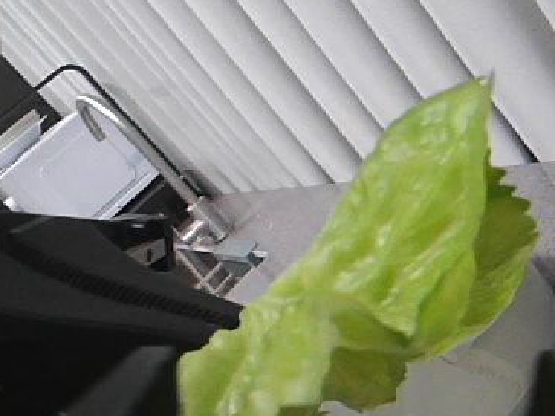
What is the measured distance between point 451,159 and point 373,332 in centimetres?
3.0

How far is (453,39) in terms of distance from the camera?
830 millimetres

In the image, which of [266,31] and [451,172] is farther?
[266,31]

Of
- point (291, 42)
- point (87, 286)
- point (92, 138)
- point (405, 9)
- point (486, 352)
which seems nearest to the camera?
point (87, 286)

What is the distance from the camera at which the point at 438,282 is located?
0.117 m

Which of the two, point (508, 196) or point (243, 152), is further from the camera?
point (243, 152)

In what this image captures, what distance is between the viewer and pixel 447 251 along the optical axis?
0.117m

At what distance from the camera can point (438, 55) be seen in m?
0.889

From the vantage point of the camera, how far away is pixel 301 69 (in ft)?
3.584

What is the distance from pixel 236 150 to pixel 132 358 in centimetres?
130.3

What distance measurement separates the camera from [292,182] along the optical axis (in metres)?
1.409

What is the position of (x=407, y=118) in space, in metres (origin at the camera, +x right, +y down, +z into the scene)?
(0.022, -0.015, 0.126)

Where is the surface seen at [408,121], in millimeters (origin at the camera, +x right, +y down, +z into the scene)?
(22, -14, 125)

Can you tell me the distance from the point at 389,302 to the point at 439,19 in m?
0.752

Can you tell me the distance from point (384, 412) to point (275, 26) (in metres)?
0.676

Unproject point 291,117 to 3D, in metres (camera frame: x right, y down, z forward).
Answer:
(0.022, -0.144, 1.207)

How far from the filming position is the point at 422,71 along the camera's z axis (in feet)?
3.027

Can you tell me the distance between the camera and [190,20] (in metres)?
1.175

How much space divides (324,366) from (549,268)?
63.2 centimetres

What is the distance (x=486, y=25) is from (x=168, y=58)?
0.658 meters

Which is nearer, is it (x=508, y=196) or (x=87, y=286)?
(x=508, y=196)

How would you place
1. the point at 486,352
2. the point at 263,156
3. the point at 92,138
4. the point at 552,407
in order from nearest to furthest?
the point at 552,407 → the point at 486,352 → the point at 263,156 → the point at 92,138

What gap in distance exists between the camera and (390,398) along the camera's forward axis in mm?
140
